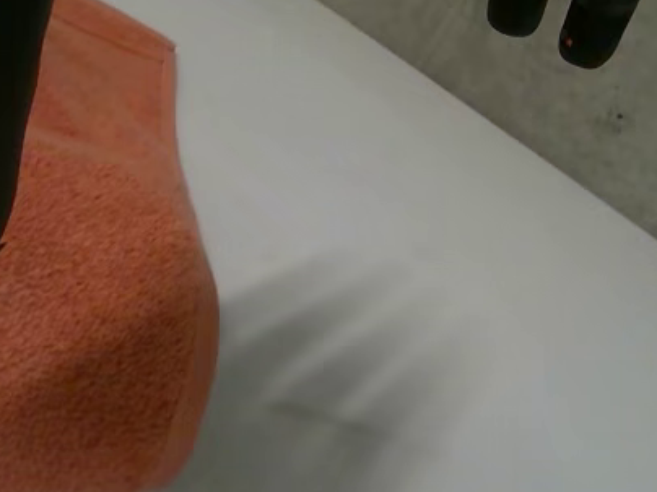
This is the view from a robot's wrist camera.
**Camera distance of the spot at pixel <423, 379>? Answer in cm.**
29.4cm

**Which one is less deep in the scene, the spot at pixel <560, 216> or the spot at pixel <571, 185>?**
the spot at pixel <560, 216>

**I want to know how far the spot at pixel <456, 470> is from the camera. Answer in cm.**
26.0cm

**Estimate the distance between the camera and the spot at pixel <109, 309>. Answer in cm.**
18.5cm

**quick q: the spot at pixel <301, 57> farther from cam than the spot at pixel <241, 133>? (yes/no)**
yes

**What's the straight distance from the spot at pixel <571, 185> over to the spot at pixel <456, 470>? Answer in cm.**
45.9cm

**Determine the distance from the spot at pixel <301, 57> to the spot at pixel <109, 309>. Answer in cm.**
41.9cm

